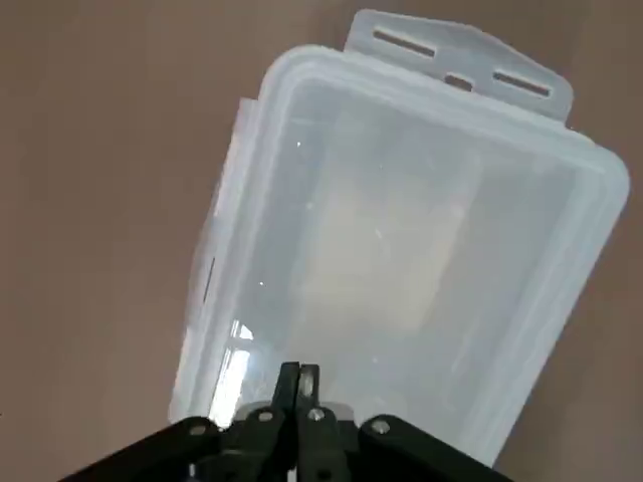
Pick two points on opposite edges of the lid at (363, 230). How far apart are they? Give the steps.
Real size ≈ 24.0 cm
Opposite edges: (219, 198), (584, 281)
Apparent size = √((584 − 219)² + (281 − 198)²) = 374 px
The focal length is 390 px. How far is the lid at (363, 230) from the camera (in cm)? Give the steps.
Depth = focal length × real size / apparent size = 390 × 24.0 / 374 = 25.0 cm
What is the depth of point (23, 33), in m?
0.256
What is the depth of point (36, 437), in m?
0.333
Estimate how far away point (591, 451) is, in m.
0.325
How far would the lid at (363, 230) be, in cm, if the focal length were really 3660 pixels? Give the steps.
Depth = focal length × real size / apparent size = 3660 × 24.0 / 374 = 234.9 cm
